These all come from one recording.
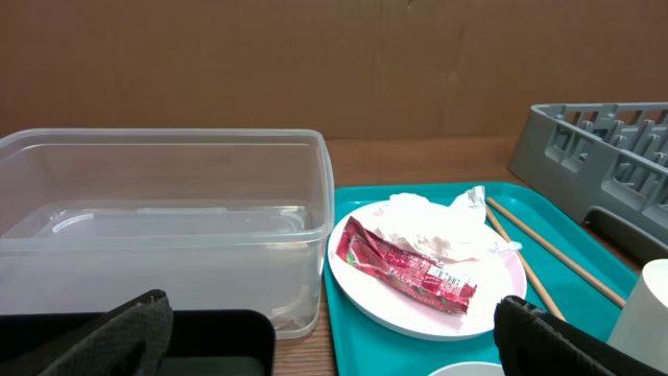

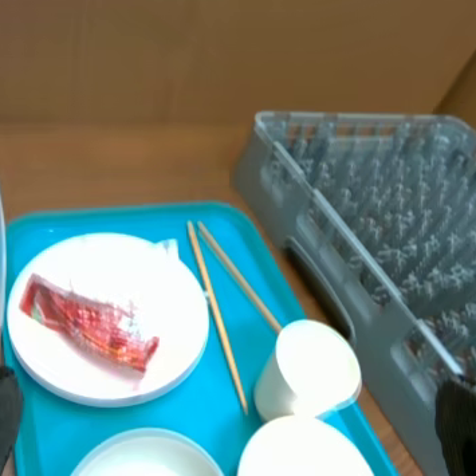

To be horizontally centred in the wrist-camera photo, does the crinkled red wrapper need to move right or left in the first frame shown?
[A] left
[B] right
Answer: [A]
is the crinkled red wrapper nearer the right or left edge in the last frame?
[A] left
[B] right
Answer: [A]
